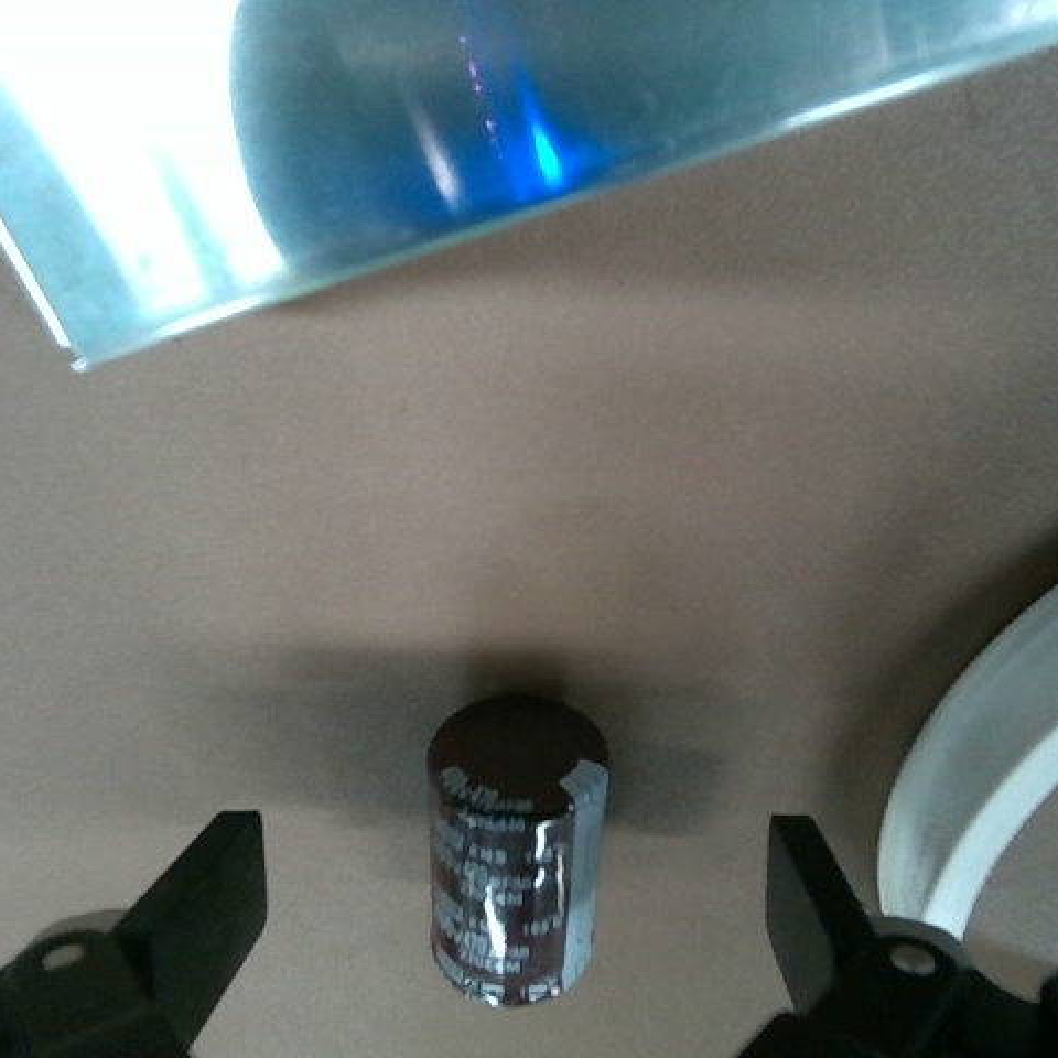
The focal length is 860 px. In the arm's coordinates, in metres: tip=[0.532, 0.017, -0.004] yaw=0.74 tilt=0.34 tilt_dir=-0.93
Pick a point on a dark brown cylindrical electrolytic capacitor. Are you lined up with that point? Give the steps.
Dark brown cylindrical electrolytic capacitor: at (512, 880)
Spot straight below the gripper: (515, 861)
Gap right in the picture ~ 0.003 m
Gap up in the picture ~ 0.020 m, ignoring height (the point only appears below the landing spot because of the viewpoint)
Picture right, in the arm's axes = (cos(yaw), sin(yaw)) = (cos(0.74), sin(0.74)) = (0.738, 0.674)
Picture up, in the arm's axes = (-sin(yaw), cos(yaw)) = (-0.674, 0.738)
Move = gap right * picture right + gap up * picture up = 0.003 * (0.738, 0.674) + 0.020 * (-0.674, 0.738) = (-0.011, 0.017) m
Goal = tip + move = (0.532, 0.017) + (-0.011, 0.017) = (0.521, 0.034) m
Distance to move = sqrt((-0.011)**2 + 0.017**2) = 0.02025 m
Lined up (within 0.02 m)? 0.02025 >= 0.02, so no
